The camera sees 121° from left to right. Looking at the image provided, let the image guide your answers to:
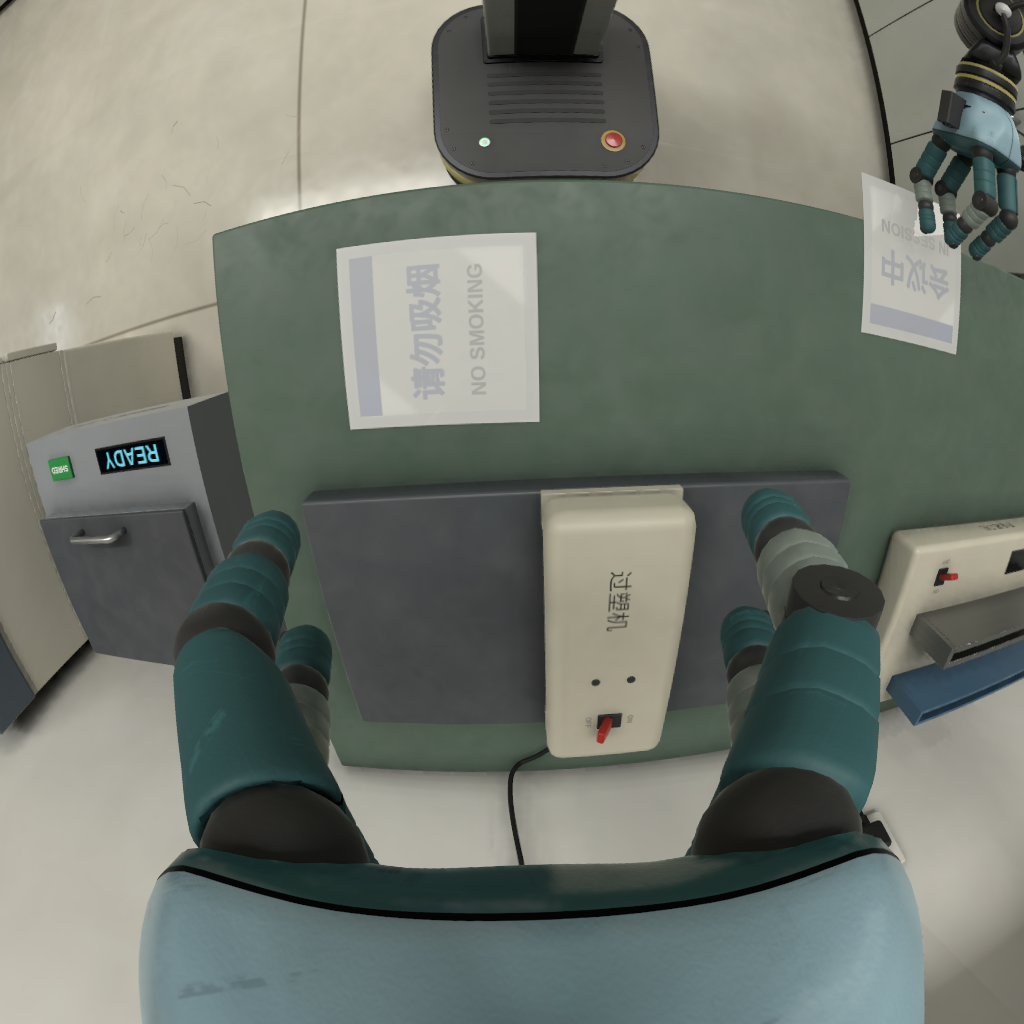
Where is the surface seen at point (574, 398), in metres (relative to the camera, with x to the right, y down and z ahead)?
(0.049, -0.090, 0.374)

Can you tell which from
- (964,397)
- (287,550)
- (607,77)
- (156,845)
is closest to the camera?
(287,550)

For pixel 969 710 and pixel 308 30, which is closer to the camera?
pixel 969 710

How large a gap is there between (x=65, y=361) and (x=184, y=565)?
642 mm

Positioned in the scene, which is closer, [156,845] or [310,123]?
[156,845]

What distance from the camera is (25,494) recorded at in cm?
57.5

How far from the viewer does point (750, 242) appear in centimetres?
31.9

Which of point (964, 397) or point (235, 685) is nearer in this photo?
point (235, 685)

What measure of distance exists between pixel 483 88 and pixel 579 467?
0.825 m

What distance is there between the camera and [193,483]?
50.8 cm

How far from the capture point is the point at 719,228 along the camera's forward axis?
31.6 centimetres

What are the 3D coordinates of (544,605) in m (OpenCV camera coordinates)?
(0.027, 0.076, 0.390)

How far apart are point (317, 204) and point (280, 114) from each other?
1.024 ft

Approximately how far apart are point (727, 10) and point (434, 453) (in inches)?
58.79

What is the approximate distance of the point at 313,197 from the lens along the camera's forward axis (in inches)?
37.54

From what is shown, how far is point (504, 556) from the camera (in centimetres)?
39.5

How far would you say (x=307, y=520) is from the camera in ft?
1.259

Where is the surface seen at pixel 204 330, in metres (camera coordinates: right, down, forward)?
(-0.841, -0.496, 1.075)

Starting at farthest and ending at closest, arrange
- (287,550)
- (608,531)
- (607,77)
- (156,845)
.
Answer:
(607,77) > (156,845) > (608,531) > (287,550)

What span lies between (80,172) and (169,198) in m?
0.486

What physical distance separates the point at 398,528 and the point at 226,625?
0.321 meters

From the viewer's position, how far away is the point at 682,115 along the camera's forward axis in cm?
86.3

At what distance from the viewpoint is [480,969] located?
2.1 cm
